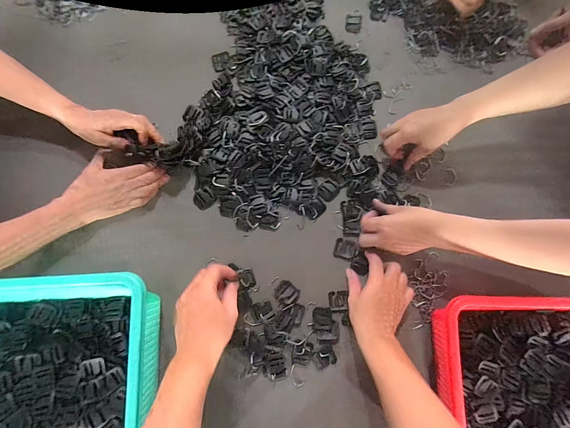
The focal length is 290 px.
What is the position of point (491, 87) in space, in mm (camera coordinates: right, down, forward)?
(295, -179, 408)

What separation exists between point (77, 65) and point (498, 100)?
0.746 meters

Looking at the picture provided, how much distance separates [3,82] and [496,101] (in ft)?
2.496

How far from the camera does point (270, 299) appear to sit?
464 mm

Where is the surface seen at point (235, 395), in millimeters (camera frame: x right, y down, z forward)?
(-73, 270, 431)

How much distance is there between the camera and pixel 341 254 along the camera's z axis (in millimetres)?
478

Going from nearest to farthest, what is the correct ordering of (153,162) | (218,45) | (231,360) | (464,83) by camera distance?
(231,360) → (153,162) → (464,83) → (218,45)

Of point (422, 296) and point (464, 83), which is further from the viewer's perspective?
point (464, 83)

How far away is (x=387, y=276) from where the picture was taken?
1.393ft

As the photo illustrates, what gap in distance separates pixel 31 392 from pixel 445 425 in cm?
53.7

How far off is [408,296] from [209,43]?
2.188ft

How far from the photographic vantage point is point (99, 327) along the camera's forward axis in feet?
1.447

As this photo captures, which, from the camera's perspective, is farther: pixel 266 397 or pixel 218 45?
pixel 218 45

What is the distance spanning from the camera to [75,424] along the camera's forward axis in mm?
409

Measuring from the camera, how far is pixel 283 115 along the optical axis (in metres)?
0.514

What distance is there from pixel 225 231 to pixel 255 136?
0.554 ft

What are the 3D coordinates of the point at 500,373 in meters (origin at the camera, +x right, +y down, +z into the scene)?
(0.317, 0.236, 0.414)

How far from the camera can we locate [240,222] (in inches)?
19.32

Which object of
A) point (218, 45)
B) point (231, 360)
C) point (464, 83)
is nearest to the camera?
point (231, 360)

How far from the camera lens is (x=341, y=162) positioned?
0.501 metres

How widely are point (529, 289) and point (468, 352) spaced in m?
0.152

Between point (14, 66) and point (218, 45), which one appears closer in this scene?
point (14, 66)

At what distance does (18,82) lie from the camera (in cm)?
49.6
